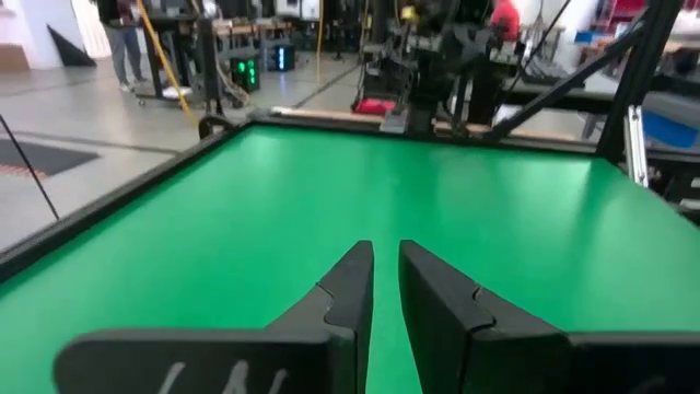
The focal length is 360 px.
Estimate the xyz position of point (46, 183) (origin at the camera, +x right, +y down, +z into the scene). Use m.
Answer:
(-1.958, -0.112, 2.237)

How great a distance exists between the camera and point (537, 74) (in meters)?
1.028

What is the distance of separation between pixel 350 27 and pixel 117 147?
3329 mm

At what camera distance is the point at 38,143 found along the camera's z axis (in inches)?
111.52

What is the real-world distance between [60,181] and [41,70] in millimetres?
4488

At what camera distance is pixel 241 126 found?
2.386 ft

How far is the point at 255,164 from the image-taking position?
58.5cm

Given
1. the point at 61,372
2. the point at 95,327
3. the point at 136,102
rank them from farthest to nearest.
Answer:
the point at 136,102 > the point at 95,327 > the point at 61,372

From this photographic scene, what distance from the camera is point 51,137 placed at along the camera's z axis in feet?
9.739

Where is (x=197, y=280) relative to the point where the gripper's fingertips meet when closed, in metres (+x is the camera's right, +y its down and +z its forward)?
(-0.156, 0.056, 0.221)

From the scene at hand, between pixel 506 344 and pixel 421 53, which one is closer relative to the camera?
pixel 506 344

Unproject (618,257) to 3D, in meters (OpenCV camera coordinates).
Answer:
(0.289, 0.062, 0.382)

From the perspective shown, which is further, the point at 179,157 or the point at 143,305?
the point at 179,157

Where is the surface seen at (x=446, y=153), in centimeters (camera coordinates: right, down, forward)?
(17.4, -8.7, 65.8)

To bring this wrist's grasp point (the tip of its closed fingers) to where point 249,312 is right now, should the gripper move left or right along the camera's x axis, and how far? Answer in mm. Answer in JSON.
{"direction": "left", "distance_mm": 97}

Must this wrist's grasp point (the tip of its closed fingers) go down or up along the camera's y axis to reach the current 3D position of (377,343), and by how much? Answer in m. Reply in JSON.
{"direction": "down", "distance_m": 0.091}

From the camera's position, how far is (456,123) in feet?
2.453

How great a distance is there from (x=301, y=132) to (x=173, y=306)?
50.5 centimetres

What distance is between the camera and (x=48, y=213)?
1948 mm

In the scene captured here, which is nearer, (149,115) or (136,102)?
(149,115)

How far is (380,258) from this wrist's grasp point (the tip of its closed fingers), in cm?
26.5

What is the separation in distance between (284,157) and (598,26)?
5.516 m

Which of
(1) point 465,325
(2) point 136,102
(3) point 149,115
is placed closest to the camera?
(1) point 465,325

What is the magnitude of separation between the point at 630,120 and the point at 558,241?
0.396 meters

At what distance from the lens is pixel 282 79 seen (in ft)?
15.838

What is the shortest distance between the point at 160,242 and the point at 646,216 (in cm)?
60.9

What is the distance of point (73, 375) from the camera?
3.7 cm
